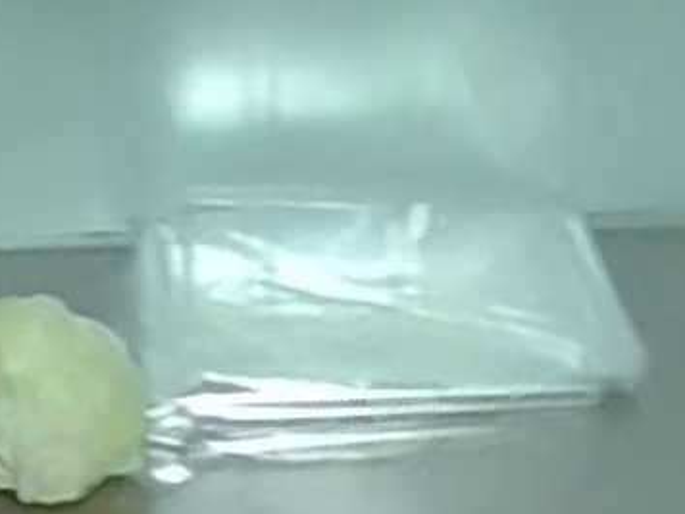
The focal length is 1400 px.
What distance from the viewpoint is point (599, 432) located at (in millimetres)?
1137

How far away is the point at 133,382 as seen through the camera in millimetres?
703

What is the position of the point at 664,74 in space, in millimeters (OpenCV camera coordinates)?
(237, -134, 1035)

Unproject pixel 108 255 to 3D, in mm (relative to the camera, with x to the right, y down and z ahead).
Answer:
(-153, -1, 919)

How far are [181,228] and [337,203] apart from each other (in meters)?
0.100

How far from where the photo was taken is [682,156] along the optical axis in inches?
42.58

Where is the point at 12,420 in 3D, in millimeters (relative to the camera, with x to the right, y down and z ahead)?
(-159, 79, 674)

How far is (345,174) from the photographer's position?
0.912 m

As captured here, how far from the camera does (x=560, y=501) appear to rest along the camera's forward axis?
117.8 centimetres

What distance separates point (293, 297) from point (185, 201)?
0.122 meters

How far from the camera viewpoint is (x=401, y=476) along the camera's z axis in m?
1.172

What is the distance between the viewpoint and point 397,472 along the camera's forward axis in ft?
3.865

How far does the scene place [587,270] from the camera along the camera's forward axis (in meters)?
0.888

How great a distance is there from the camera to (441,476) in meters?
1.168
